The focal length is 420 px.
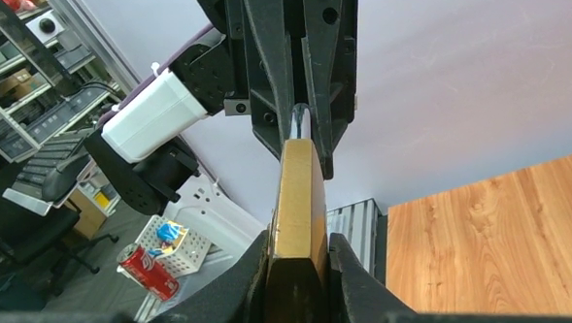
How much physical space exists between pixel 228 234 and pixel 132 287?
2.597 m

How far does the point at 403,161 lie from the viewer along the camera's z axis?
0.801 m

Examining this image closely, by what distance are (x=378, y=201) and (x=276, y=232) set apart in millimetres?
794

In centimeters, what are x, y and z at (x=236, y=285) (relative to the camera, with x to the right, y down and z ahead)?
(-1.1, 2.8, 9.3)

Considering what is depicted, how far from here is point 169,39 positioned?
0.753m

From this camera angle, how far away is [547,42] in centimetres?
62.8

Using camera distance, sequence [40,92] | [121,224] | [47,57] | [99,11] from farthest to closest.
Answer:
[40,92] → [121,224] → [99,11] → [47,57]

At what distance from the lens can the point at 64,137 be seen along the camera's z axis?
35.60 inches

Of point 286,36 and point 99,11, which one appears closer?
point 286,36

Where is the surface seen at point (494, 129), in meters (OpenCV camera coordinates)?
(0.375, -0.058, 0.722)

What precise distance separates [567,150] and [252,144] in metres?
0.592

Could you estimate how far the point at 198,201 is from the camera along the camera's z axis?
21.39 inches

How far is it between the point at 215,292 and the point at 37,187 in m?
0.777

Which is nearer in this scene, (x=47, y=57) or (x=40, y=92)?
(x=47, y=57)

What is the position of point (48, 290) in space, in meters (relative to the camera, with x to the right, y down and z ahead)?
(-1.918, 1.050, 3.481)

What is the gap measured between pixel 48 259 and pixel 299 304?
4212mm

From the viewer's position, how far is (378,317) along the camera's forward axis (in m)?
0.072

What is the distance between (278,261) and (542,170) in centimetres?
73.6

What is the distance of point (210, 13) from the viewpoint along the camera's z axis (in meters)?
0.314

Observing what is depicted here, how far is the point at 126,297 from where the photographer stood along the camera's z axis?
276.3 centimetres

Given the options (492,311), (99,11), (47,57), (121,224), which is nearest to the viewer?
(492,311)

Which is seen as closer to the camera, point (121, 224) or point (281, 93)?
point (281, 93)

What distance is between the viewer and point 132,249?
917 mm
